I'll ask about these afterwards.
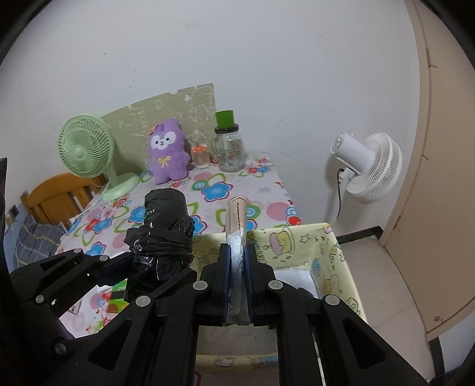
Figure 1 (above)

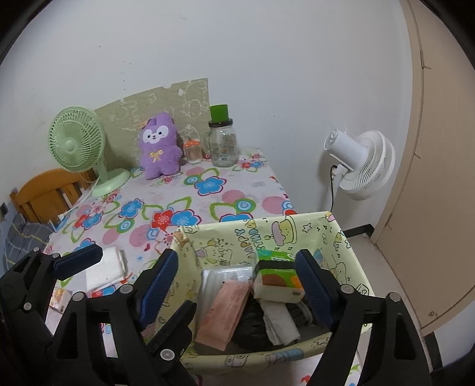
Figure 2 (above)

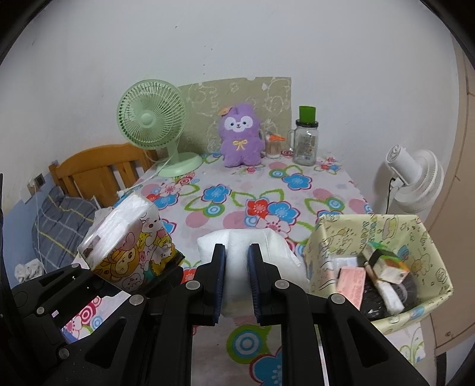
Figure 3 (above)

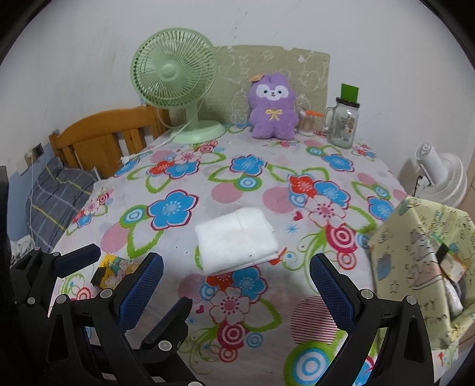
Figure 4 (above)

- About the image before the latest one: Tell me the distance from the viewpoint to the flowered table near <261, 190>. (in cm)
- about 45.7 centimeters
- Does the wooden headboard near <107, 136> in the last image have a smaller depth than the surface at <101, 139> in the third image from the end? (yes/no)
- no
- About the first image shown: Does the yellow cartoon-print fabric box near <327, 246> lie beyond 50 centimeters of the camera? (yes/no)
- no
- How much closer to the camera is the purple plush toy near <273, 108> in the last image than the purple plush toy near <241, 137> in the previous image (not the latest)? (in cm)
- 10.8 centimeters
